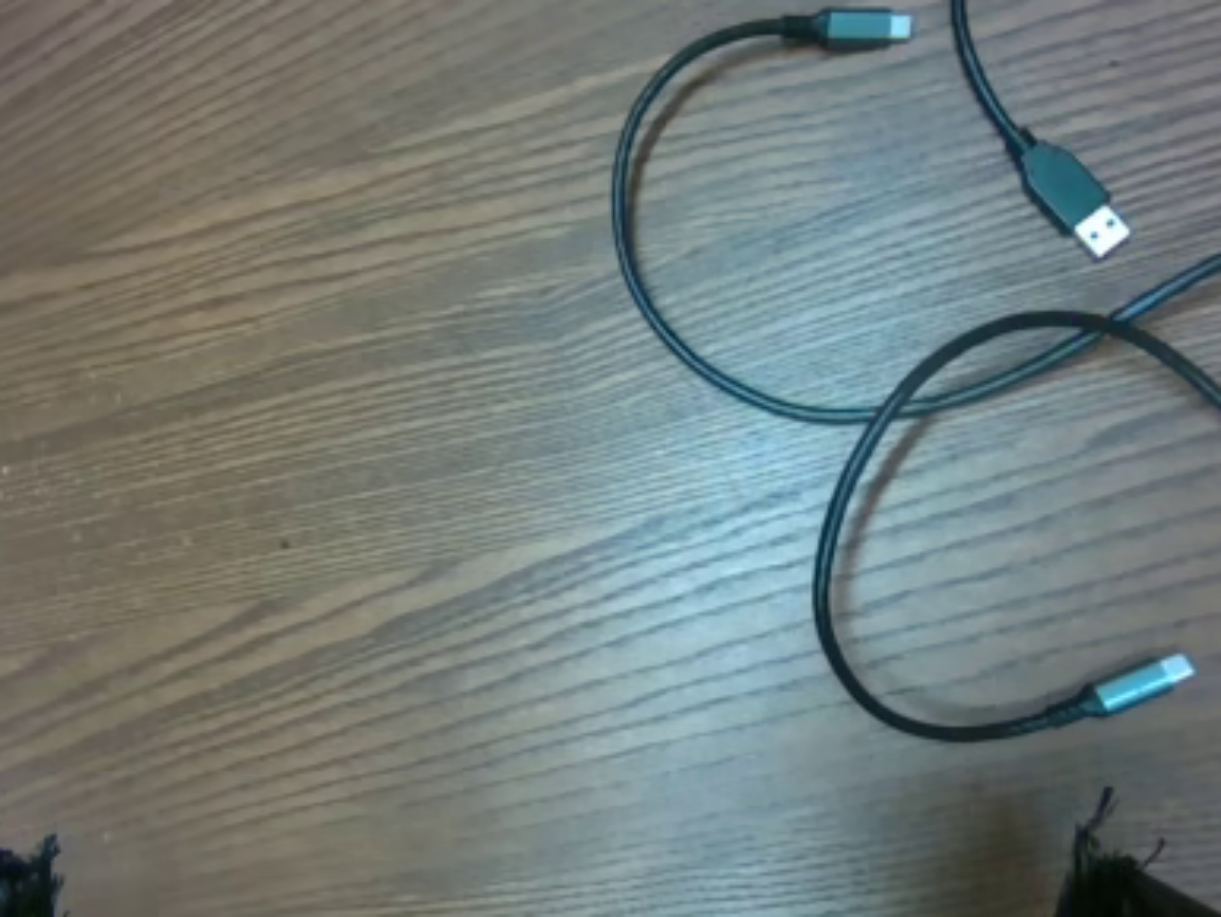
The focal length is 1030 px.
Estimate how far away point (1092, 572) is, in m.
0.321
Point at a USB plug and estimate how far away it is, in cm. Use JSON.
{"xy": [1060, 182], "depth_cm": 32.1}
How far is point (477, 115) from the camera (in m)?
0.388
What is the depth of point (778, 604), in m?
0.348
